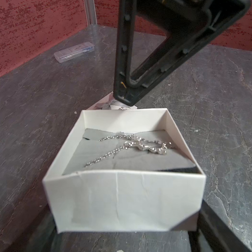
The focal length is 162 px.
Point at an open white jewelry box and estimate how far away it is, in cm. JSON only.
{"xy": [120, 201], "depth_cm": 7.2}
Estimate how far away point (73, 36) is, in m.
0.639
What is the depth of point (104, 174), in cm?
6.9
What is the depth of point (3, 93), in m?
0.400
